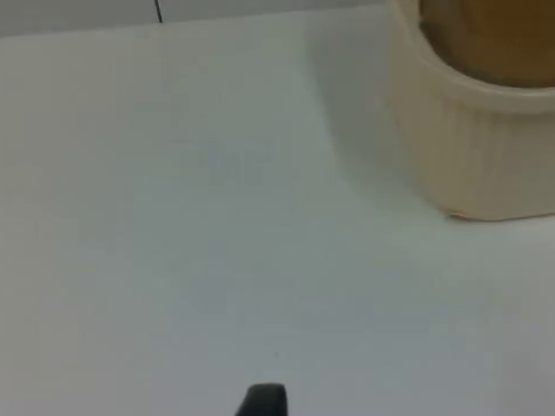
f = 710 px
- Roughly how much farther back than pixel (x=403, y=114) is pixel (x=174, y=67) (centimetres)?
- Approximately 13.1 centimetres.
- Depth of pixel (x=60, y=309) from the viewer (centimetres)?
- Approximately 50.2 centimetres.
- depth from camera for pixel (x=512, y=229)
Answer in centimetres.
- Approximately 52.7 centimetres.
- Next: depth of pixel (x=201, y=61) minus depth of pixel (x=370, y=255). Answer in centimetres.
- Approximately 20.1 centimetres.
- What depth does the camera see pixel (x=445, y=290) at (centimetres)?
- Approximately 49.0 centimetres.
